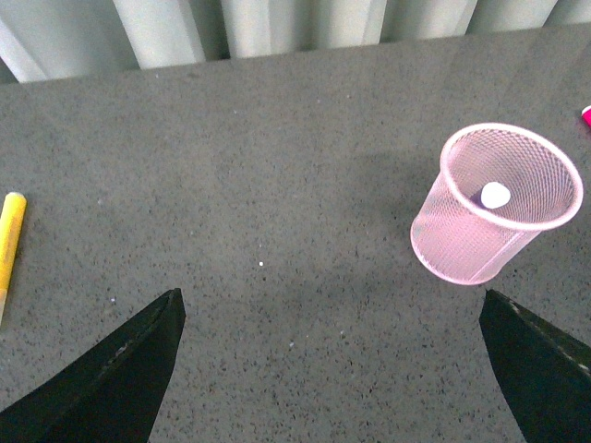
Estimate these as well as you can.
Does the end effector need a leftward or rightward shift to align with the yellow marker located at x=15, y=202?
Left
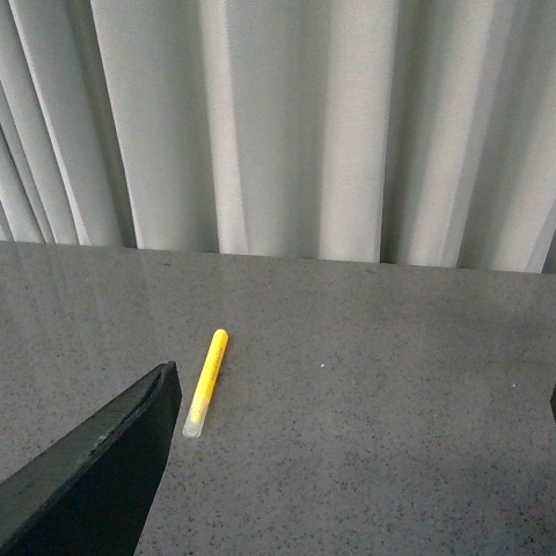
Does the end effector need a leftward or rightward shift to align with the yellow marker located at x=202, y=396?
Left
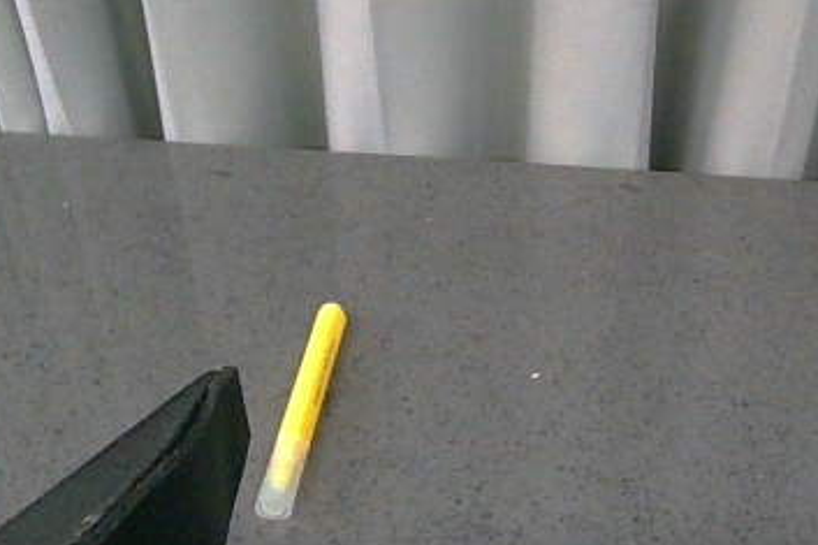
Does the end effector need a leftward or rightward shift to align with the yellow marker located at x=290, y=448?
Left
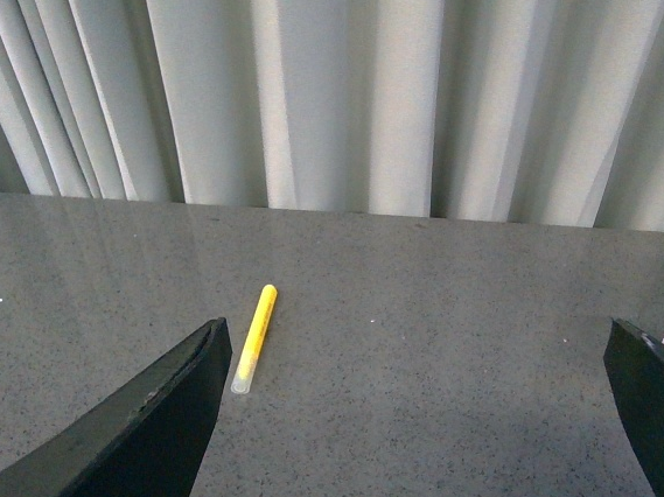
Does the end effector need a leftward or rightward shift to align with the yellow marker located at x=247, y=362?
Left
